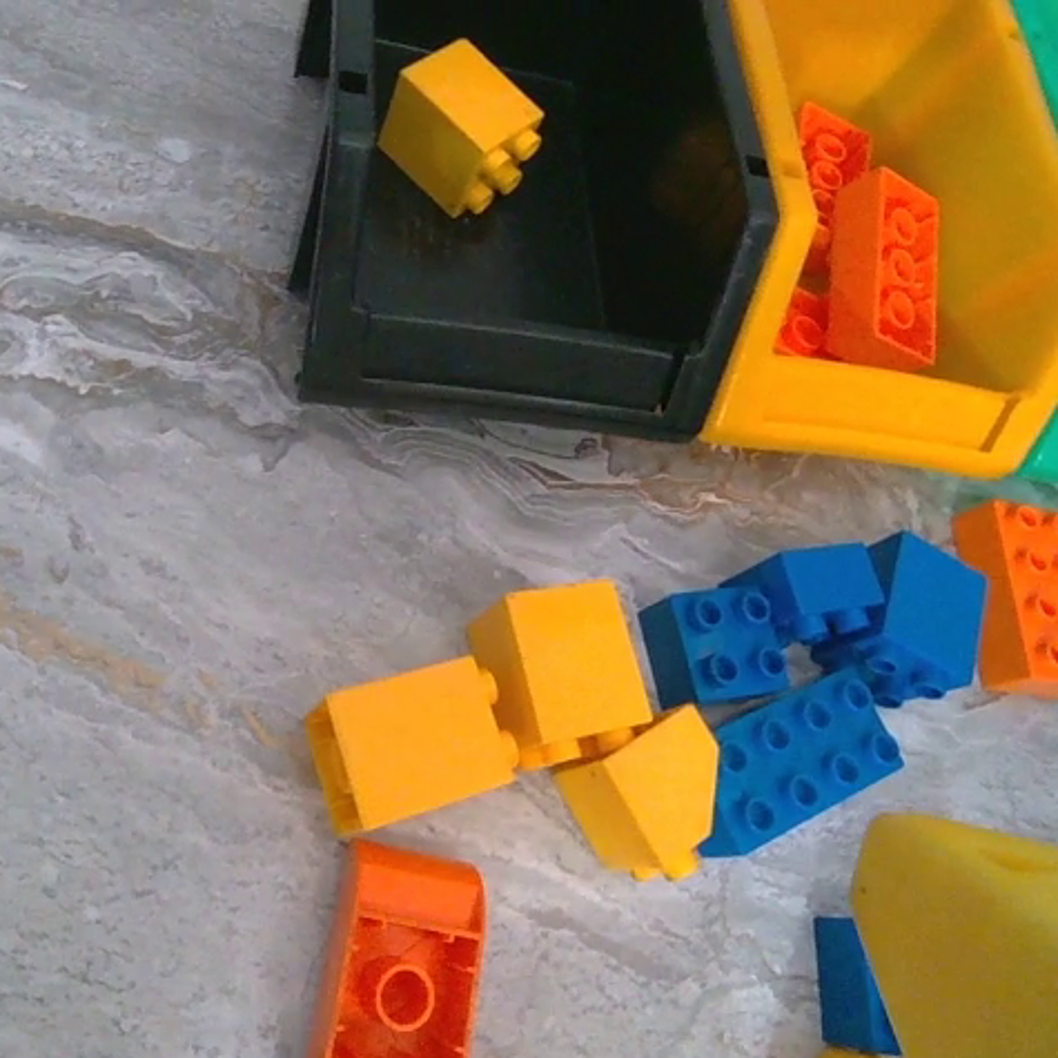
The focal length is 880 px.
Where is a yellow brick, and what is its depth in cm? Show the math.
Pixel: (462, 128)
Opposite edges: (404, 72), (516, 184)
Size in the image = sqrt((516 - 404)^2 + (184 - 72)^2) = 158 px
Actual size: about 5.1 cm
Distance from the camera = focal length * actual size / size in the image = 880 * 5.1 / 158 = 28.4 cm
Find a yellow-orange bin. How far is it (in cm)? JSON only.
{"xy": [936, 76], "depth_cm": 32.1}
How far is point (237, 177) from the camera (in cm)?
28.5
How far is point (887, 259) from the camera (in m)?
0.296
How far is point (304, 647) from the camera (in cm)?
23.5
